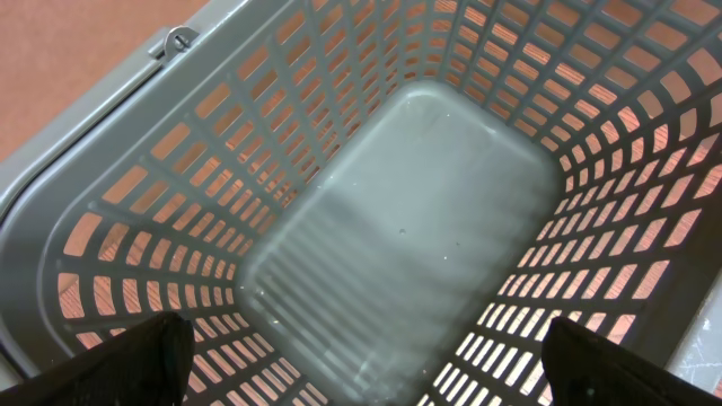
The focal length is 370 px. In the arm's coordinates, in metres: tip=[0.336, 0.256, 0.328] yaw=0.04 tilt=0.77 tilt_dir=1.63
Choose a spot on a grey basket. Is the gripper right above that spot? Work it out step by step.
Grey basket: at (522, 113)
Where the gripper would land: (363, 324)
Gap right in the image ≈ 0.158 m
Gap up in the image ≈ 0.204 m
Image right, in the arm's axes = (cos(yaw), sin(yaw)) = (cos(0.04), sin(0.04)) = (0.999, 0.040)
Image up, in the arm's axes = (-sin(yaw), cos(yaw)) = (-0.040, 0.999)
Move = gap right × image right + gap up × image up = 0.158 × (0.999, 0.040) + 0.204 × (-0.040, 0.999) = (0.150, 0.210) m
Goal = tip + move = (0.336, 0.256) + (0.150, 0.210) = (0.486, 0.466) m
Distance to move = √(0.150² + 0.210²) = 0.258 m
Lined up (within 0.02 m)? 0.258 ≥ 0.02, so no
